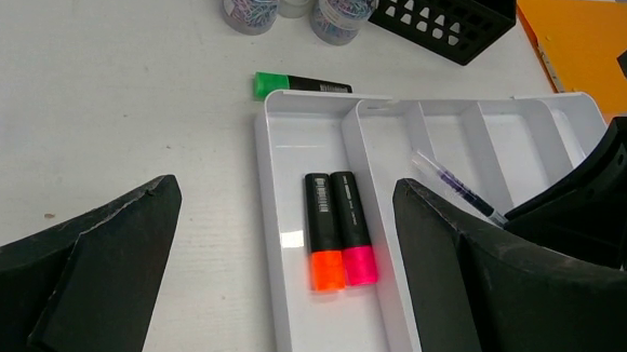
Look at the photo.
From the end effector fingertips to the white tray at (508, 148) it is forty-four centimetres.
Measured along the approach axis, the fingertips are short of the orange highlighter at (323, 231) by nine centimetres.
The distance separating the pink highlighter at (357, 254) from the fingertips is twenty-five centimetres.
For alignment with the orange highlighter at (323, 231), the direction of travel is right.
